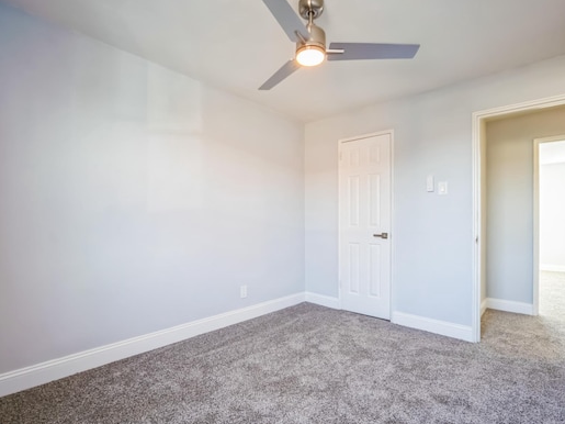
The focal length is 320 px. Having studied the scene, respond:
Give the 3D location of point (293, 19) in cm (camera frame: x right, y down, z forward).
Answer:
(5, -90, 150)

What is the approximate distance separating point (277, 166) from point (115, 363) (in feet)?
8.23

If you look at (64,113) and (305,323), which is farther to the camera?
(305,323)

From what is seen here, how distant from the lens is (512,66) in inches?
104

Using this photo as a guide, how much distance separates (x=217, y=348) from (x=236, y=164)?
5.87ft

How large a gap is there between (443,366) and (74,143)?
312 cm

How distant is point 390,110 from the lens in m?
3.39

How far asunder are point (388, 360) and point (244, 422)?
4.12 ft

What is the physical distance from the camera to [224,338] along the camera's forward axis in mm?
2849

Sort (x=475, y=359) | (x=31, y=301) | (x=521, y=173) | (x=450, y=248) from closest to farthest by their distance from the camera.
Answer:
(x=31, y=301) → (x=475, y=359) → (x=450, y=248) → (x=521, y=173)

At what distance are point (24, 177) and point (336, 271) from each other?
3103 mm

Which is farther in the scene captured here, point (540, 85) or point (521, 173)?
point (521, 173)

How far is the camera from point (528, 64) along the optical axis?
8.52ft

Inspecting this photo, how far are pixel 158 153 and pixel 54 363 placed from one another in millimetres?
1697

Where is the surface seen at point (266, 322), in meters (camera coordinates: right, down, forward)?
(-0.17, 1.15, 3.29)

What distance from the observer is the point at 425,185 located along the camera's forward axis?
3.14m

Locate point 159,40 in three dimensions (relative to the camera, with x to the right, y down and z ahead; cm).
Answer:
(-88, -123, 229)

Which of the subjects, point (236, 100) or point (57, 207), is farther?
point (236, 100)

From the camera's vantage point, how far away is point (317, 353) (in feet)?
8.37

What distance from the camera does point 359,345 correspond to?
2.72 metres

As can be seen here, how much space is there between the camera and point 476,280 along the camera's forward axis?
2842 millimetres

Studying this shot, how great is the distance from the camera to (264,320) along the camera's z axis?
11.0 feet

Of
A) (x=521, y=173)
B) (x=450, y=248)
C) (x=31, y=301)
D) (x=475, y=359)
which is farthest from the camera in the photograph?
(x=521, y=173)
